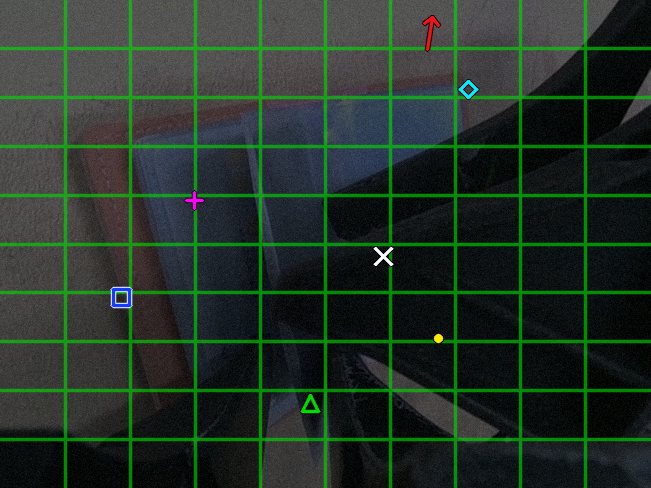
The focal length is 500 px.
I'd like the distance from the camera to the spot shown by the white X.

10.6 centimeters

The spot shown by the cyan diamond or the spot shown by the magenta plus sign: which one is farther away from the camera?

The spot shown by the cyan diamond

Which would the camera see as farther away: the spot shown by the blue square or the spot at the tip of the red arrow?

The spot at the tip of the red arrow

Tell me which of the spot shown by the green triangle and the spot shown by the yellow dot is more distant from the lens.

The spot shown by the green triangle

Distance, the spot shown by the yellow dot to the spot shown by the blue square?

8.4 centimeters

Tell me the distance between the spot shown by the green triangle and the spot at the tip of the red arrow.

15.8 centimeters

